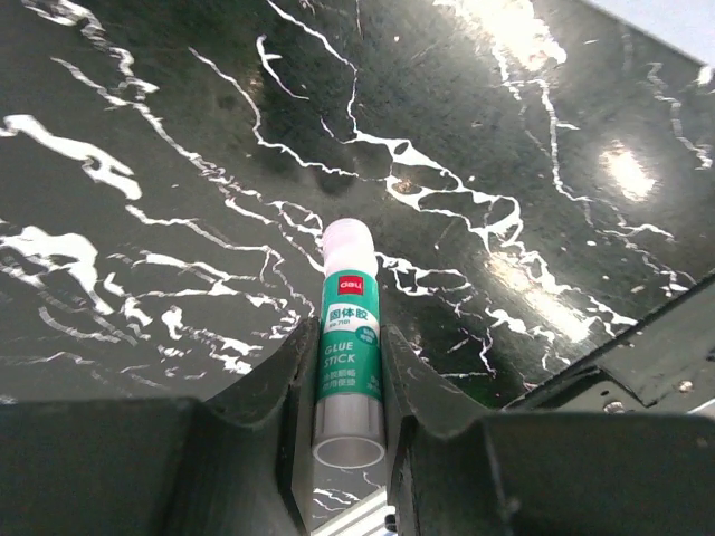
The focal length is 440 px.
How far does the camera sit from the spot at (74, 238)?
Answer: 20.0 centimetres
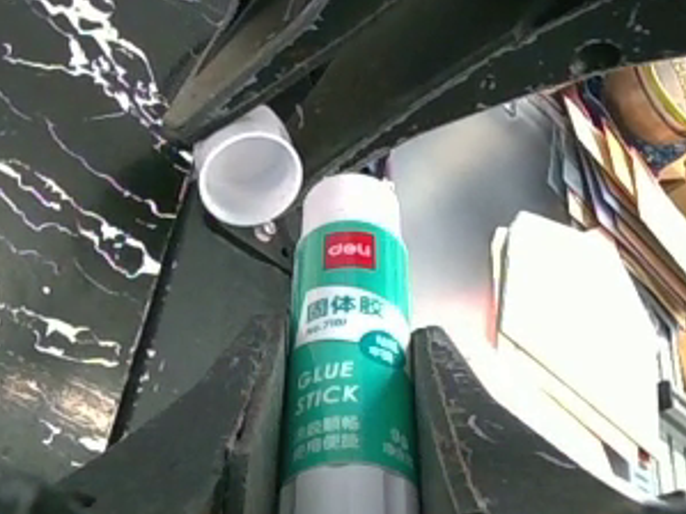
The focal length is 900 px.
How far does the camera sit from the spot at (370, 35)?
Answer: 18.7 centimetres
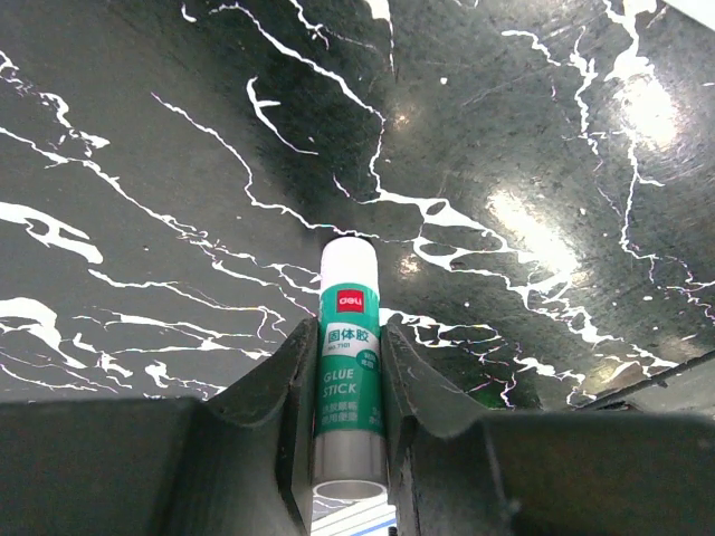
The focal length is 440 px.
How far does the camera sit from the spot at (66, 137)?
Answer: 11.9 centimetres
